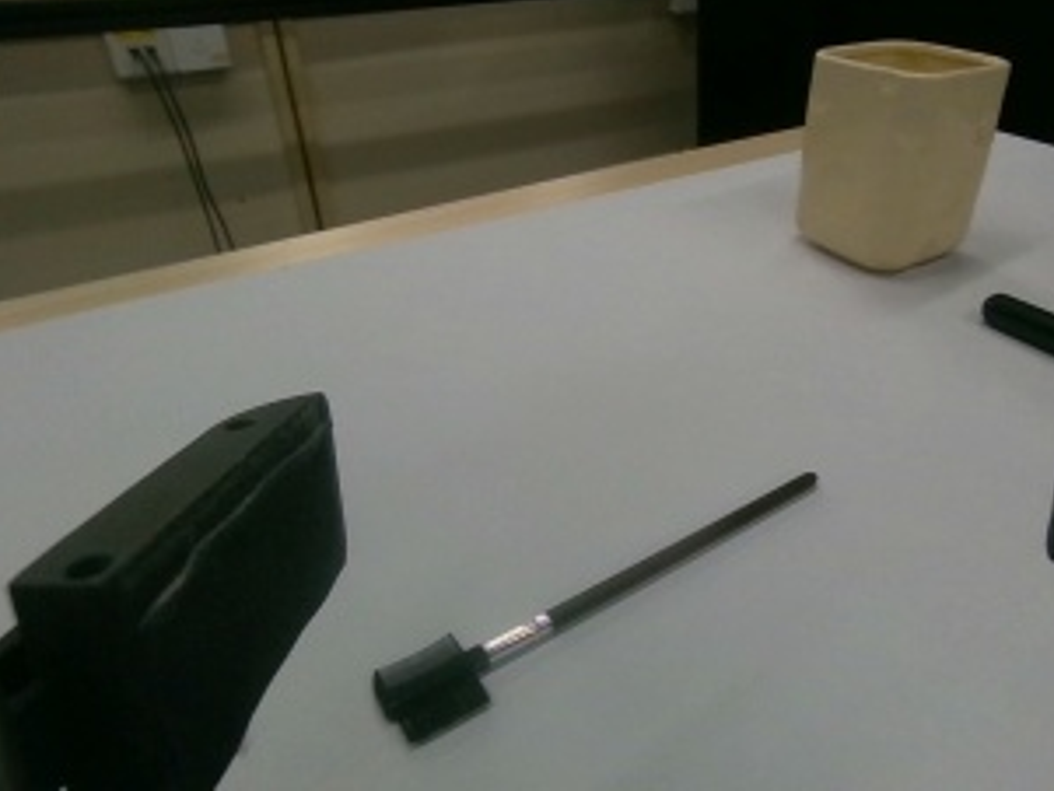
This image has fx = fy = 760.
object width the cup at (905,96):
0.097 m
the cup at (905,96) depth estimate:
0.368 m
